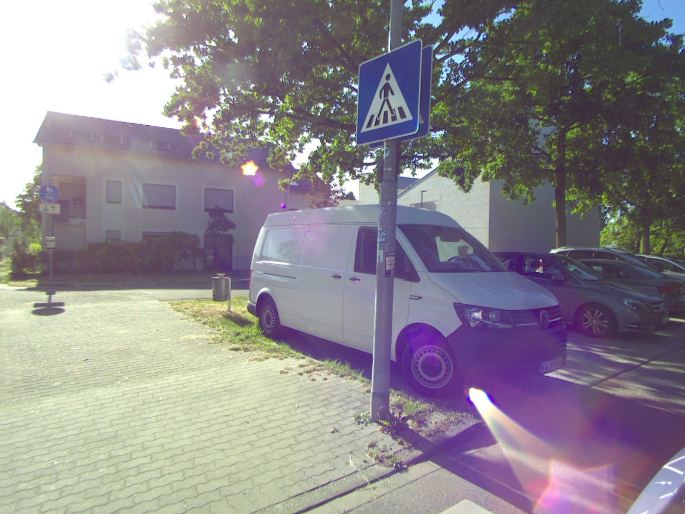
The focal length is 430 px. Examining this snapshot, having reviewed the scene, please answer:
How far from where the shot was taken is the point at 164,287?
529 inches

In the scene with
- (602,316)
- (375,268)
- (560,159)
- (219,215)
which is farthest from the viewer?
(219,215)

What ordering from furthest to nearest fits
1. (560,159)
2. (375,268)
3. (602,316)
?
(560,159) > (602,316) > (375,268)

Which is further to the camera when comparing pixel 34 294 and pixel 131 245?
pixel 131 245

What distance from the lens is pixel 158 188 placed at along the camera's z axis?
1042 inches

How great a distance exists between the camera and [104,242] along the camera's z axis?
2303 centimetres

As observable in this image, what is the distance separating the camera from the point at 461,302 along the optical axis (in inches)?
171

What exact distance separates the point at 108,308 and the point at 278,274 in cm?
459

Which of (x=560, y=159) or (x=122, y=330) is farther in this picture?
(x=560, y=159)

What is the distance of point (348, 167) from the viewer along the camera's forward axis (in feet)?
54.6

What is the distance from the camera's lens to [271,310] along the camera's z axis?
717cm

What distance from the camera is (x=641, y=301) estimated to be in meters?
7.93

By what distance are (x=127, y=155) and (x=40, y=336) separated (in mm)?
21949

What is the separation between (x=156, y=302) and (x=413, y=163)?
1136cm

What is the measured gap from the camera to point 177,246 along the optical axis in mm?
23868

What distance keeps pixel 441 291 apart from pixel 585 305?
549 centimetres

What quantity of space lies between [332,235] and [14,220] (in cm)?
5672

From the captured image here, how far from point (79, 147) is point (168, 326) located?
71.8 feet

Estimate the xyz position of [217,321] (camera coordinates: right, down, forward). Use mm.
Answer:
(-2289, 1139, 7825)

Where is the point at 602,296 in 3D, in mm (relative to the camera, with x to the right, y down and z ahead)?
(4817, 706, 8093)

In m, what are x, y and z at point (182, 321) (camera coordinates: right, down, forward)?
(-2.94, 1.14, 7.83)

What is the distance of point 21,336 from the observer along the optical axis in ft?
21.0

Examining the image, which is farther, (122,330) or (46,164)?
(46,164)
